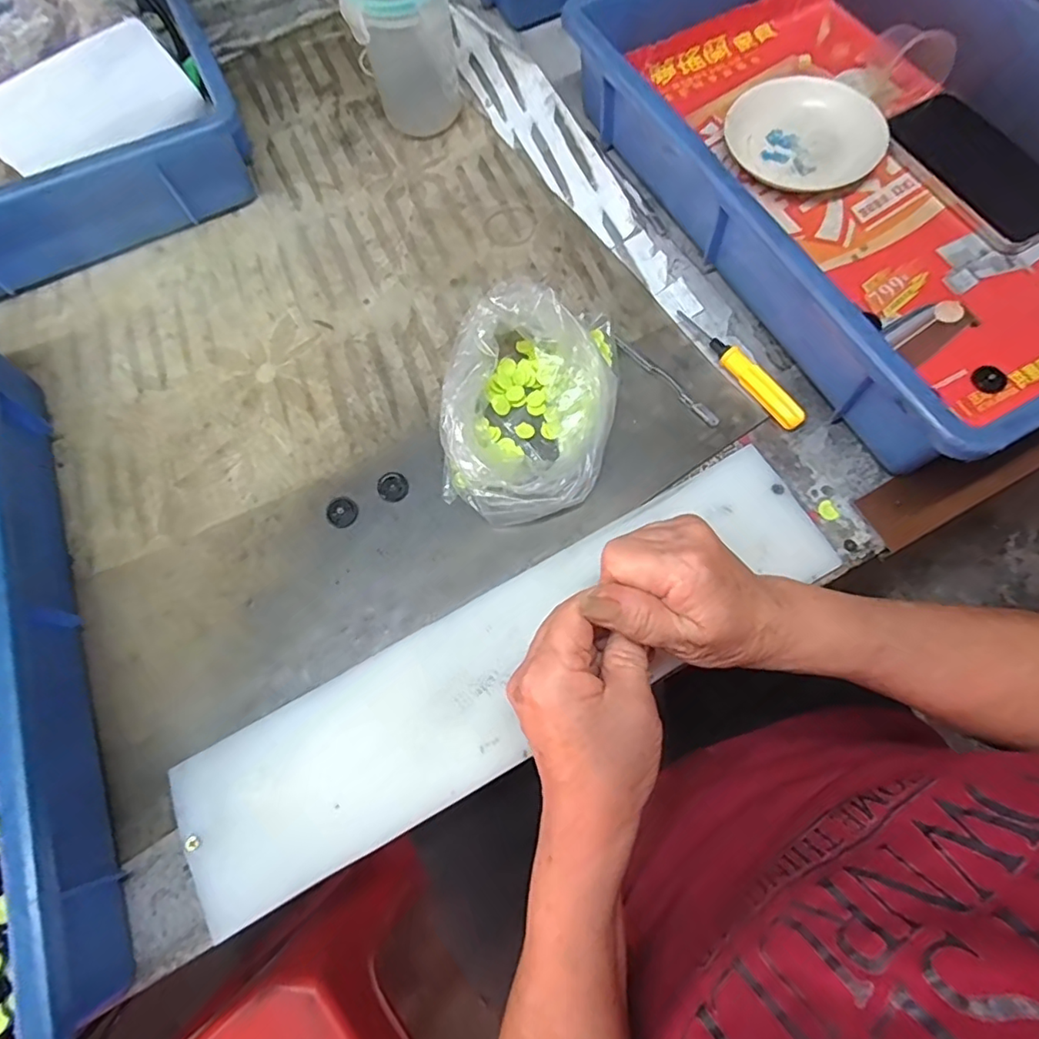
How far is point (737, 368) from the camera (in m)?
0.394
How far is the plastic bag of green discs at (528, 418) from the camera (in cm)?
37.2
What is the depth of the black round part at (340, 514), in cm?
38.2
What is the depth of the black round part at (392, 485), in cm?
38.7
